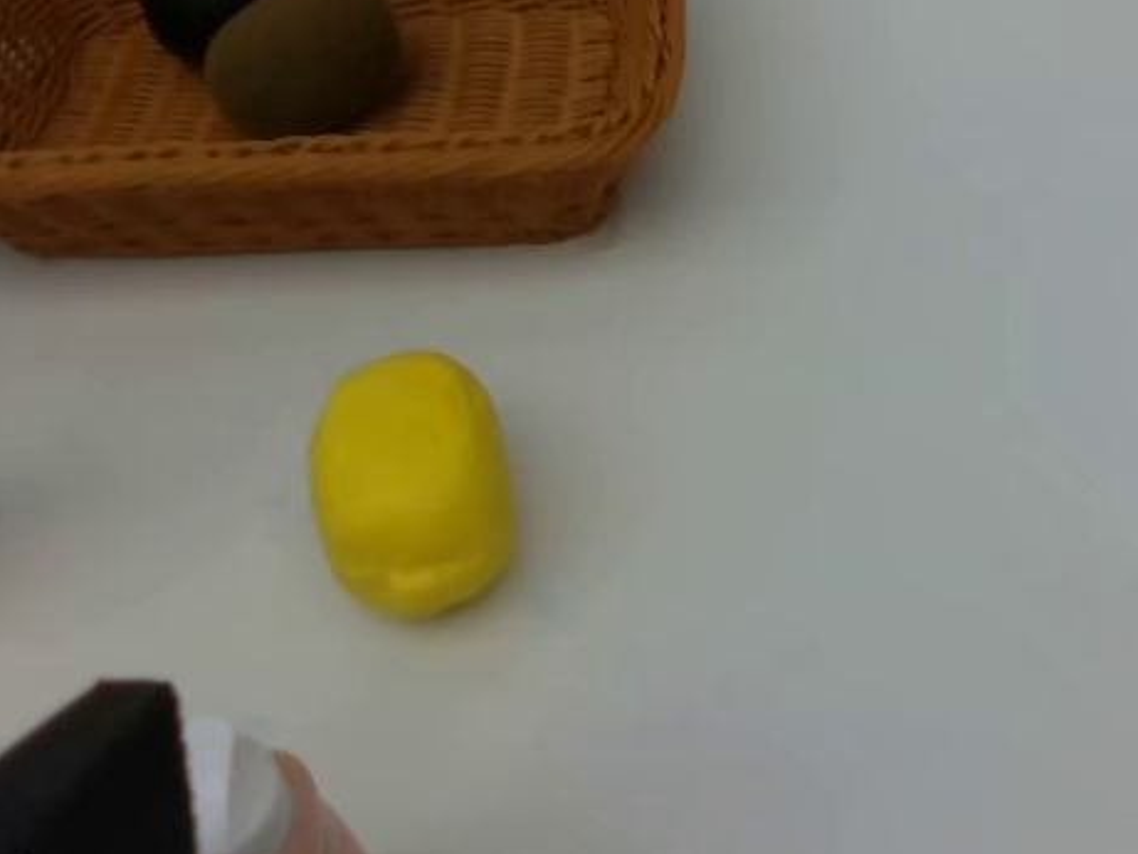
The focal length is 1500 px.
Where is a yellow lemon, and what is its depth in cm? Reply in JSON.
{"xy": [411, 489], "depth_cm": 40.9}
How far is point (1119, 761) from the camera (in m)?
0.401
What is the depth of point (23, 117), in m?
0.605
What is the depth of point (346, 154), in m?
0.496
